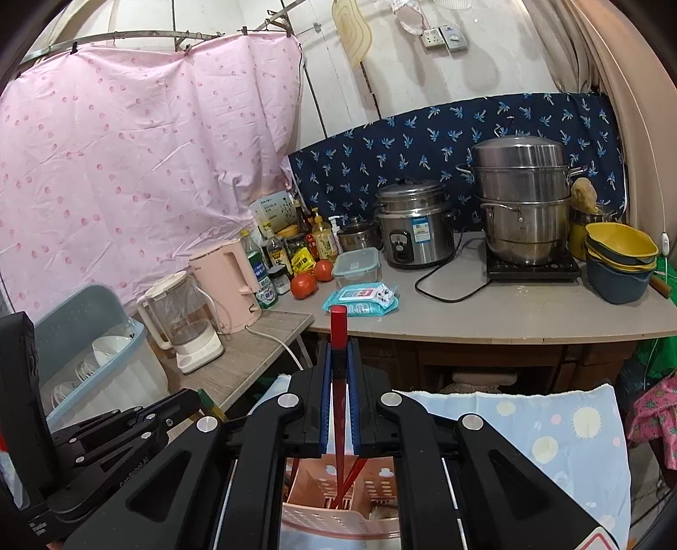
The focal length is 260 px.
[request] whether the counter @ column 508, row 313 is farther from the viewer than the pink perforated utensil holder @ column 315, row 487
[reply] yep
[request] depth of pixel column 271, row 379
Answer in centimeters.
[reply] approx. 57.2 cm
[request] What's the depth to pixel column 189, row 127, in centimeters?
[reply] approx. 71.5 cm
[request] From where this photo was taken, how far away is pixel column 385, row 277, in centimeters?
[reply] approx. 83.5 cm
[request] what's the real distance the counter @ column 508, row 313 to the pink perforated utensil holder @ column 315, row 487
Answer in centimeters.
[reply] approx. 51.3 cm
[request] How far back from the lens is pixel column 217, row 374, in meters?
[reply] approx. 0.541 m
